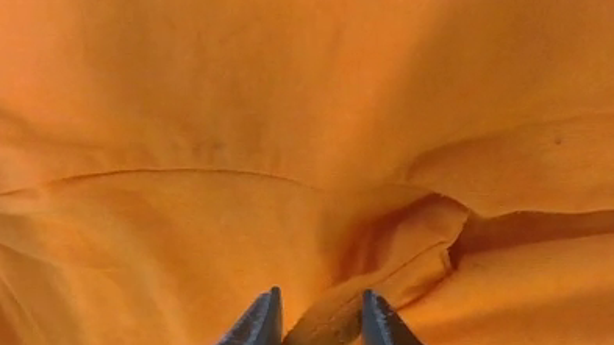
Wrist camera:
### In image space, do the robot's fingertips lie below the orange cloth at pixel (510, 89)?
Yes

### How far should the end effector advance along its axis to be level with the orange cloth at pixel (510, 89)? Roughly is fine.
Approximately 45 mm

